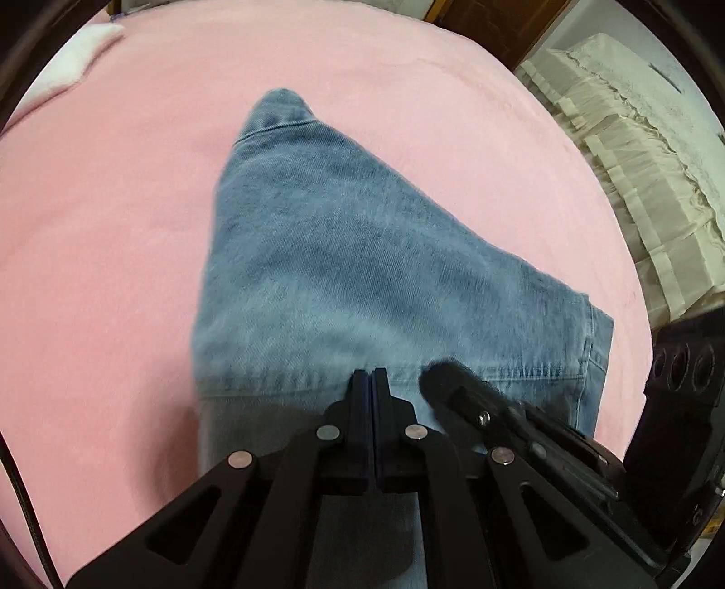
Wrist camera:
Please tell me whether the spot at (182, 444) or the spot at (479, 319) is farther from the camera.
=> The spot at (479, 319)
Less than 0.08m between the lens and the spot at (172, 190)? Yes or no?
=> No
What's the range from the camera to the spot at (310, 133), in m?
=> Roughly 0.151m
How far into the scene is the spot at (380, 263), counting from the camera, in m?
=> Roughly 0.138m
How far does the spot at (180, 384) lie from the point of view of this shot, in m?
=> Roughly 0.118m
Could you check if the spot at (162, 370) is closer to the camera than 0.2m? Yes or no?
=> Yes
